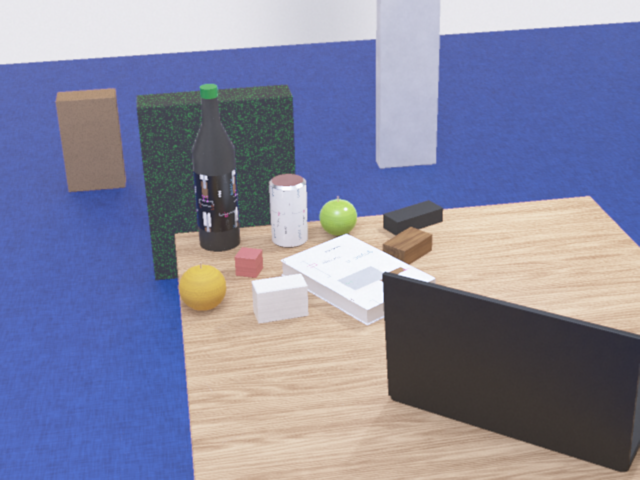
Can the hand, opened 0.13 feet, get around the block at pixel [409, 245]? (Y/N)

N

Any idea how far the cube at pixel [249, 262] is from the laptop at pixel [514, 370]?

2.0 feet

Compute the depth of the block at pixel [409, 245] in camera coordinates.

Around 5.9 feet.

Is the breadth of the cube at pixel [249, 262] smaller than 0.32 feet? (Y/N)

Y

